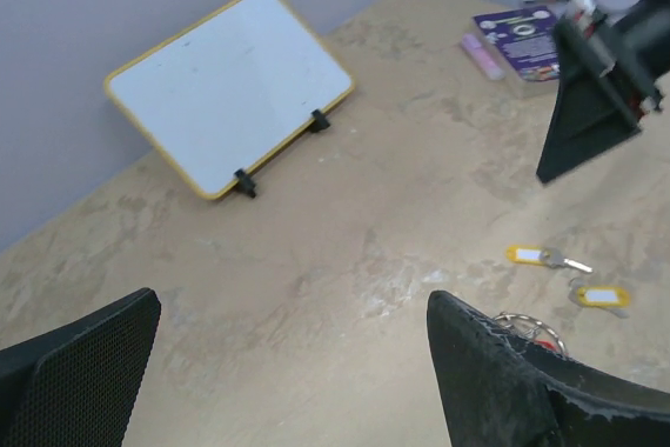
Suppose the picture is shown in a mirror. Does the yellow tag at (524, 255) then appear on the right?
Options: yes | no
Answer:
no
If a pan meant to centre the yellow tag at (524, 255) went the wrong way, which edge of the view would the yellow tag at (524, 255) drift toward, left or right?
Options: right | left
Answer:
right
